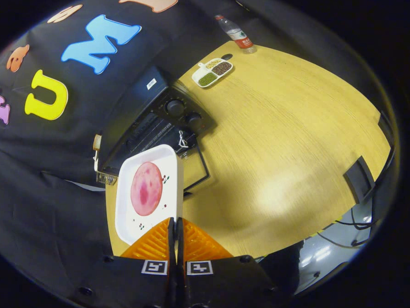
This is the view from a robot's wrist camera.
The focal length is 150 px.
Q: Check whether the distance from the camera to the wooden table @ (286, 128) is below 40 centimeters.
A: Yep.
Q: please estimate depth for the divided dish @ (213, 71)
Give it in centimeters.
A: 49.2 centimeters.
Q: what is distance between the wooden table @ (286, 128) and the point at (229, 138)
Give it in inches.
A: 6.0 inches.
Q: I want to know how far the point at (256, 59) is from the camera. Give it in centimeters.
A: 42.0 centimeters.
